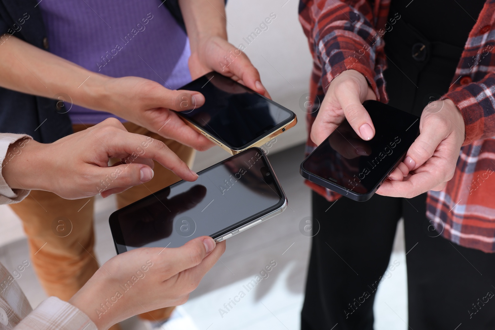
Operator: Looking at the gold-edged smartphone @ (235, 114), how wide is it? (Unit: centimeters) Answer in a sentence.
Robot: The gold-edged smartphone @ (235, 114) is roughly 6.6 cm across.
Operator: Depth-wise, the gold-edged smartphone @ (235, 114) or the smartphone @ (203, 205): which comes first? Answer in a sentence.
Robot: Measured from the camera, the closer of the gold-edged smartphone @ (235, 114) and the smartphone @ (203, 205) is the smartphone.
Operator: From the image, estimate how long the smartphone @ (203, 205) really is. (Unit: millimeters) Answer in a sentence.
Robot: The estimate for the length of the smartphone @ (203, 205) is 147 mm.
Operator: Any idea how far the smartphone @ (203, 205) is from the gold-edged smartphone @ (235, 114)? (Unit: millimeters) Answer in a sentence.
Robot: The smartphone @ (203, 205) and the gold-edged smartphone @ (235, 114) are 110 mm apart.
